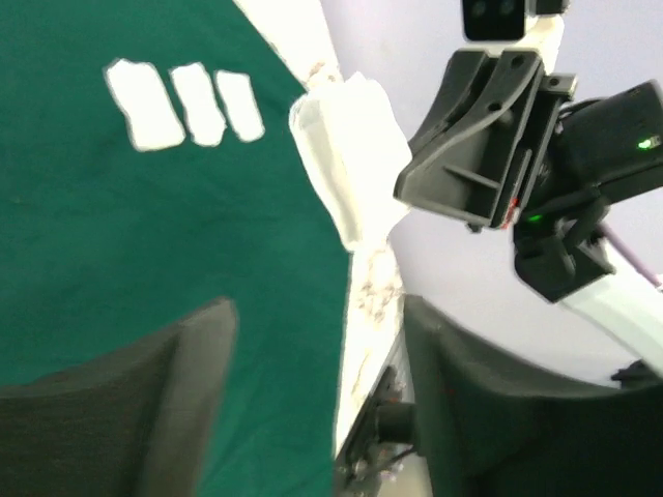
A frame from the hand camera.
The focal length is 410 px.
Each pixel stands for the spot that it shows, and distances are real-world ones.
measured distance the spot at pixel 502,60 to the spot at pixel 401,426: 52cm.
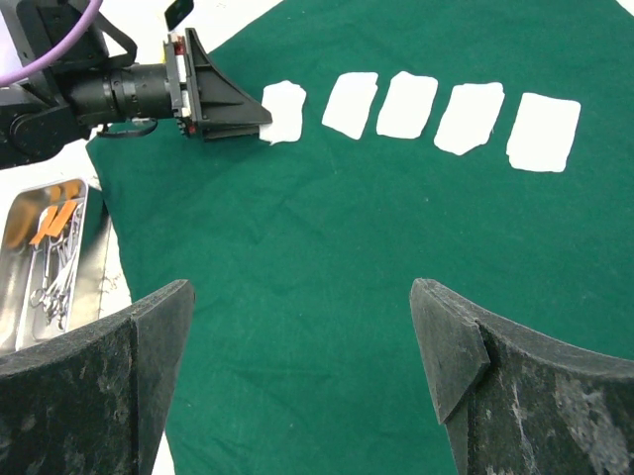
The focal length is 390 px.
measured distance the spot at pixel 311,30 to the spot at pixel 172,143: 23cm.
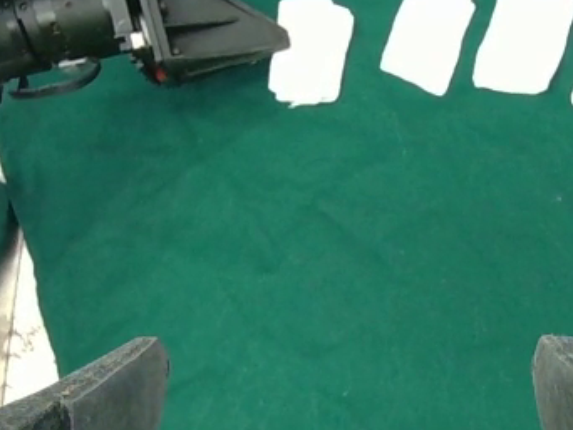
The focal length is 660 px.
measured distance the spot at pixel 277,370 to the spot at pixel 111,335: 13cm.
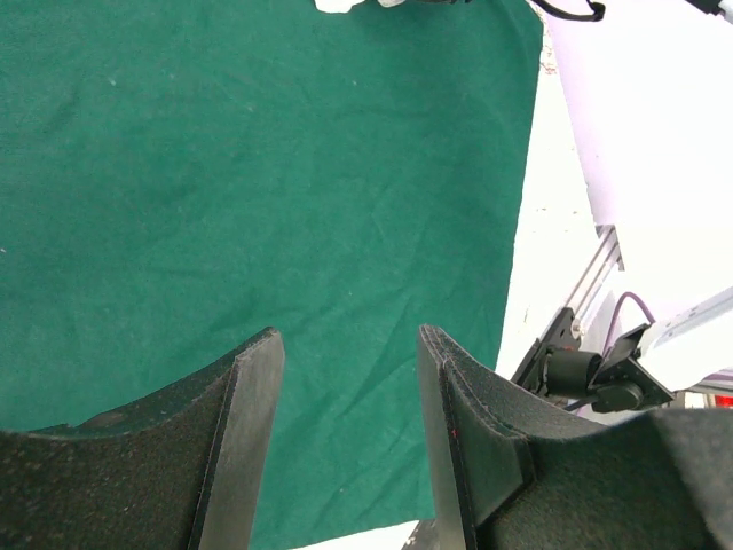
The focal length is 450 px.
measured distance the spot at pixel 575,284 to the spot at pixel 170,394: 66cm.
